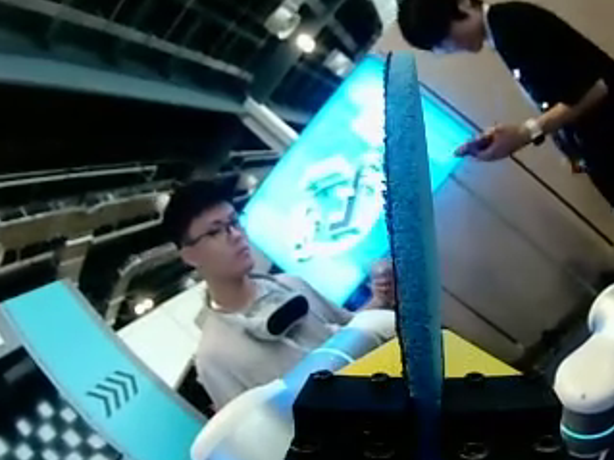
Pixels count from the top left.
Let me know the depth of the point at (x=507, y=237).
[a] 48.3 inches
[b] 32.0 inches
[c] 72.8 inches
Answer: [c] 72.8 inches
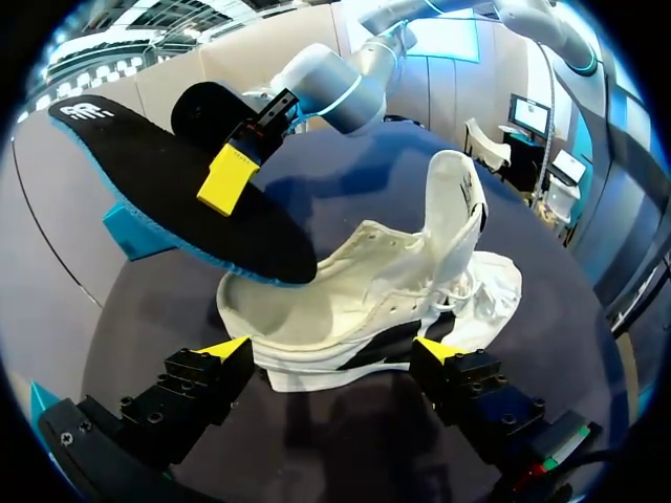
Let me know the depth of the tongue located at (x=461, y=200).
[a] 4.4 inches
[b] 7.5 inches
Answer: [a] 4.4 inches
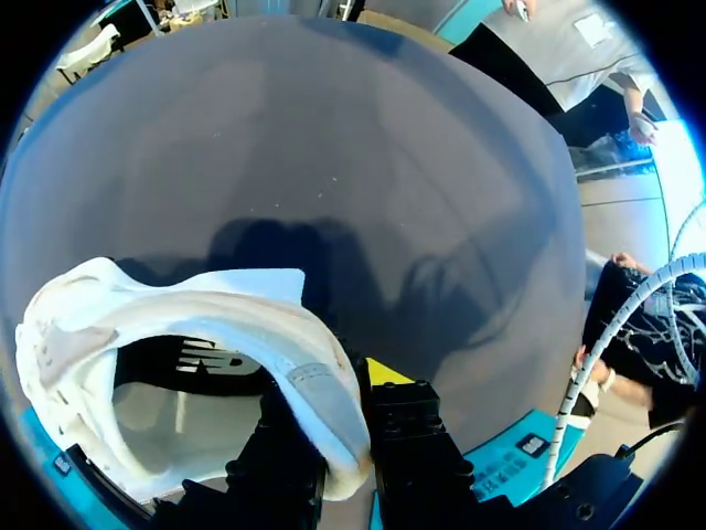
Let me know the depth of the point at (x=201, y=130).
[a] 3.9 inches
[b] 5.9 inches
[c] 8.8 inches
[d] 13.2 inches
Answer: [b] 5.9 inches
